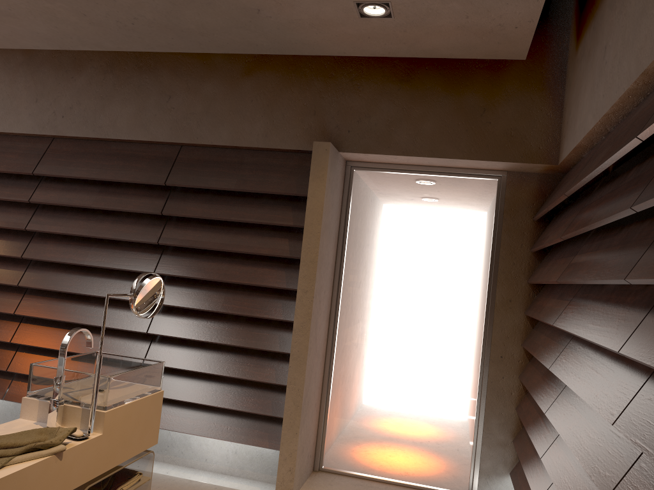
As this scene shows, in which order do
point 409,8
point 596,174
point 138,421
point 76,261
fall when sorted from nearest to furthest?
point 596,174, point 138,421, point 409,8, point 76,261

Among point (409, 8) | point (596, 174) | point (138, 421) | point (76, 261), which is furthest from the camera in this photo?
point (76, 261)

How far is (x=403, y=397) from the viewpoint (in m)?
3.54

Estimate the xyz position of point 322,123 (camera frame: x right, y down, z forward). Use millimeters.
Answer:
(-29, -748, 3481)

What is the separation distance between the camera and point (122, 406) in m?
2.15

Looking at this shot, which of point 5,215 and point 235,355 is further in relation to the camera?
point 5,215

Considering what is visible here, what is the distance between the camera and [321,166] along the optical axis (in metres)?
3.20

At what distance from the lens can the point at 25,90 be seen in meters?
3.96

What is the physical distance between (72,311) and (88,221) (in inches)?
23.6

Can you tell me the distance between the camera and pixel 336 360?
12.0 ft

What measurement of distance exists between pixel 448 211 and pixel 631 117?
5.24 ft

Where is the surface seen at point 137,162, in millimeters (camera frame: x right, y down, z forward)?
(-1248, -545, 3732)

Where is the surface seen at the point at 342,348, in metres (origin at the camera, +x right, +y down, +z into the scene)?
(0.10, 0.67, 3.64)

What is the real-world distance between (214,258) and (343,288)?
2.78 ft

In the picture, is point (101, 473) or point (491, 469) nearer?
point (101, 473)

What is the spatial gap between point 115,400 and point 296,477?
141 centimetres

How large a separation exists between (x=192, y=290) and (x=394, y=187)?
1.44 m

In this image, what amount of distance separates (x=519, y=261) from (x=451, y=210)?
1.69 feet

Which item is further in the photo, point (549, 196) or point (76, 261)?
point (76, 261)

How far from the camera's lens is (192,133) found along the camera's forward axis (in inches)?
144

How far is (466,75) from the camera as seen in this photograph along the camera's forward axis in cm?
331

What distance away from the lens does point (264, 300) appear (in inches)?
136

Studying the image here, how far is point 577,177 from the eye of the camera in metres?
2.44
